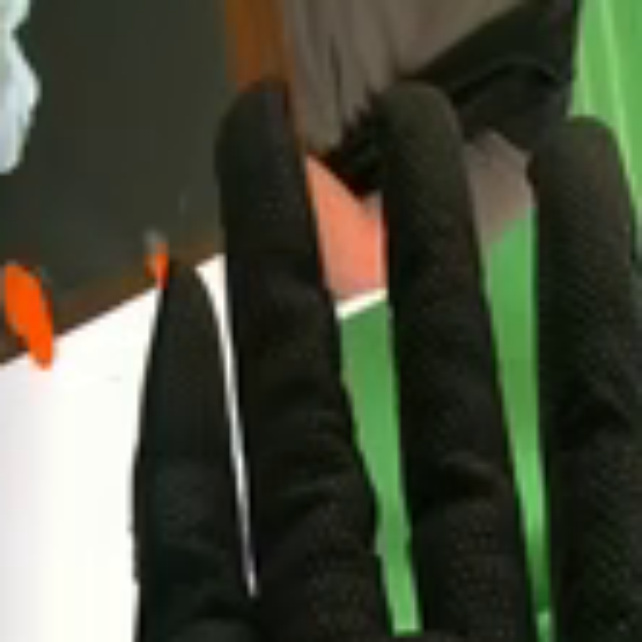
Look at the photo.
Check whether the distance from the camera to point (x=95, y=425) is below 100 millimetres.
no
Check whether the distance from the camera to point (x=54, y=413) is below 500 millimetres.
yes
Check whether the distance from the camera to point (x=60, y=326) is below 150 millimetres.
no
